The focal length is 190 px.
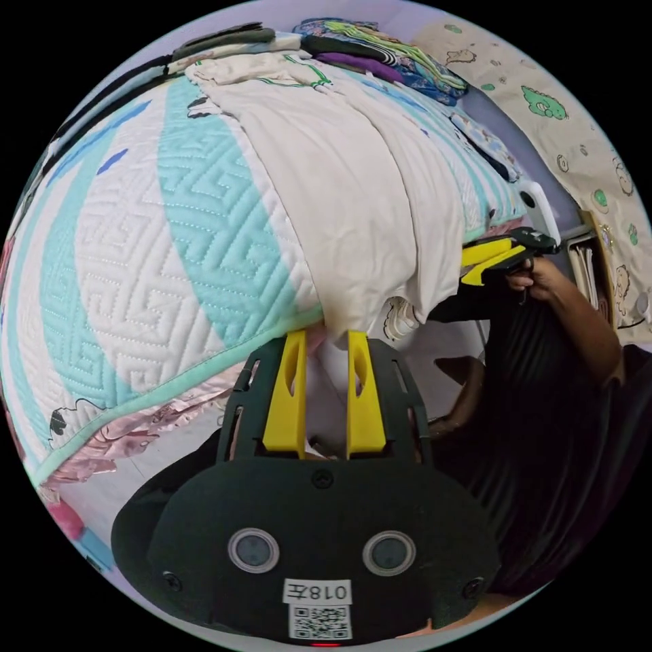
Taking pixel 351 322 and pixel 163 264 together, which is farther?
pixel 351 322

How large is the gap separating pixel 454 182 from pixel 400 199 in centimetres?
19.3

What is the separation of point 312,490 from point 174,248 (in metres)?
0.161

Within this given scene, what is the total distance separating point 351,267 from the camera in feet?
0.595

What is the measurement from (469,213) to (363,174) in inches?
11.40

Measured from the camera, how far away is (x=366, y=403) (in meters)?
0.078

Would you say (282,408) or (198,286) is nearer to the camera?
(282,408)

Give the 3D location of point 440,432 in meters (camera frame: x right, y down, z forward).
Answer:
(0.210, 0.188, 0.297)

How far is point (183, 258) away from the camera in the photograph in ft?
0.356

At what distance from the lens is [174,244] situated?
0.102 metres

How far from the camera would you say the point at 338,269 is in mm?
175

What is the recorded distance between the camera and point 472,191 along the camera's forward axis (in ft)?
0.894

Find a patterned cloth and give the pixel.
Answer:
(577, 136)

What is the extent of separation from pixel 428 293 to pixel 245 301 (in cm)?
25.3

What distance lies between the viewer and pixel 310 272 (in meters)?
0.165

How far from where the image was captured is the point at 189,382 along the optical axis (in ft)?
0.450

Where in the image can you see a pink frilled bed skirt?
[136,435]

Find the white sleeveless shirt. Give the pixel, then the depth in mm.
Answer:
(353, 183), 154 mm

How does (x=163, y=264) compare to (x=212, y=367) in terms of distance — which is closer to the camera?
(x=163, y=264)

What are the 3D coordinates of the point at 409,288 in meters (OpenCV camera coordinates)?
(0.121, -0.066, 0.271)
